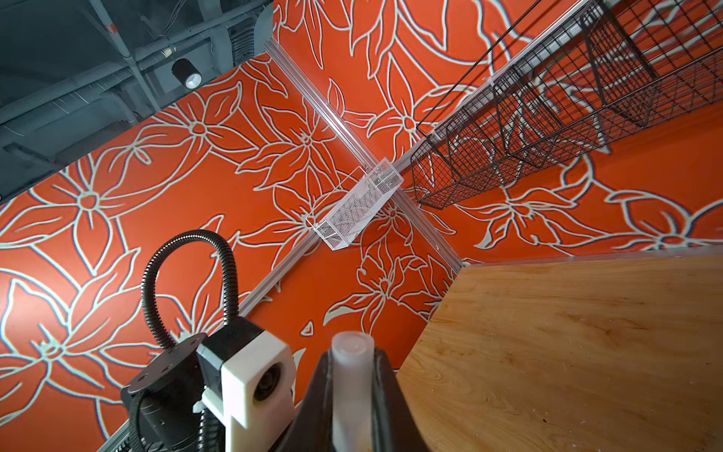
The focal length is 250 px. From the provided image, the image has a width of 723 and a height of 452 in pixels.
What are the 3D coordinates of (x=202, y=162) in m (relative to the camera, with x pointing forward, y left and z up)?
(0.696, 0.414, 0.145)

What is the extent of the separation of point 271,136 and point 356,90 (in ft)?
0.942

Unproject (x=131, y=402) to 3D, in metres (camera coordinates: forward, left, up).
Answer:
(0.182, 0.159, -0.124)

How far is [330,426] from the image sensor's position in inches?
2.48

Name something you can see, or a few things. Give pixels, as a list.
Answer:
- clear pen cap [352, 376]

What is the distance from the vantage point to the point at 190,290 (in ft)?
2.064

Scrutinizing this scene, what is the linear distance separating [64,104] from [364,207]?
2.427 meters

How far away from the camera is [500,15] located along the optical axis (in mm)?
398

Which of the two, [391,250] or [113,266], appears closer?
[113,266]

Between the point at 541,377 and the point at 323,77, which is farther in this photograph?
the point at 323,77

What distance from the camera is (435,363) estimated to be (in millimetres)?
630

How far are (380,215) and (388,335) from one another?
356mm

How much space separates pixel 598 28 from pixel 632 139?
0.181 meters

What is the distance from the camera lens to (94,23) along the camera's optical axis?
1823 mm

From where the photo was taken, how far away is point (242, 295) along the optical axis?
26.22 inches

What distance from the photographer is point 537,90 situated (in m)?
0.425

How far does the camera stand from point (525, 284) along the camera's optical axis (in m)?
0.601

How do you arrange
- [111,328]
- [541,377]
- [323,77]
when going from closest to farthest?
[541,377] < [111,328] < [323,77]
